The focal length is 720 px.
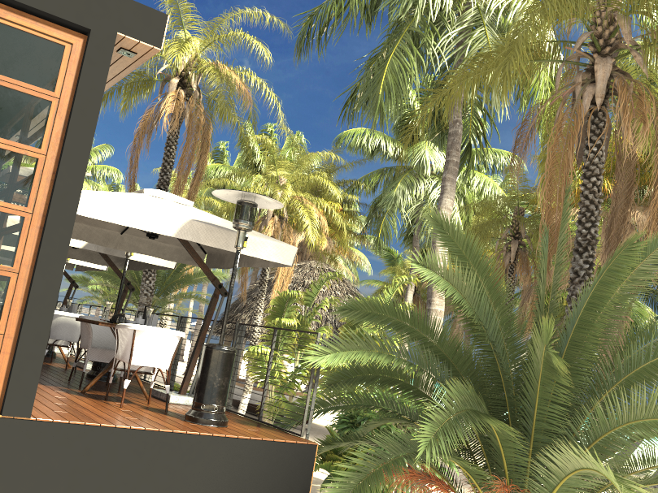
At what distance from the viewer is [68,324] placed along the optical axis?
384 inches

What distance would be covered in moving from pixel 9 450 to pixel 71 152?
2.20m

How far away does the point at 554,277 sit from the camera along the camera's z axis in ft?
24.5

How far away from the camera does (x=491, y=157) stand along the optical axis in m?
32.3

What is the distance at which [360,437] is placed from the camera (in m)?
8.01

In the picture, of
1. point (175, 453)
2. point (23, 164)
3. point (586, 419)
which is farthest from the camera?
point (586, 419)

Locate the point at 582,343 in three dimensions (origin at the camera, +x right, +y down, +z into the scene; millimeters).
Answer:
(2436, 929, 6912)

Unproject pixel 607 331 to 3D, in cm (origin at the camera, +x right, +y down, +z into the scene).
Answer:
(289, 89, 747)

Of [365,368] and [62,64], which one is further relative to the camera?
[365,368]

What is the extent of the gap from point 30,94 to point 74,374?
17.3 ft

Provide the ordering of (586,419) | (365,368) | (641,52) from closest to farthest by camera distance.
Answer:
(586,419)
(365,368)
(641,52)

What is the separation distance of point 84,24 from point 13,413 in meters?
2.93

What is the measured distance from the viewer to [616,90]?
987cm

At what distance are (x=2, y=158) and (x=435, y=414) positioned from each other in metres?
3.75

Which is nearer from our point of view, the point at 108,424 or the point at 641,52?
the point at 108,424

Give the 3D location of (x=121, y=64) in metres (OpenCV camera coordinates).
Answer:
(-1.81, -1.59, 6.30)

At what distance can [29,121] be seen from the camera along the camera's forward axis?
211 inches

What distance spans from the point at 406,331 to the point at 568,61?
506cm

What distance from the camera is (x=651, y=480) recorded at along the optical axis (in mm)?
7363

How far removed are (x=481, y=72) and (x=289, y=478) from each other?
22.2 ft

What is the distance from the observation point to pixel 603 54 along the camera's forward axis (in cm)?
1024

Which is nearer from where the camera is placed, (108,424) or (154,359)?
(108,424)

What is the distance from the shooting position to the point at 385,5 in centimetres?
1355
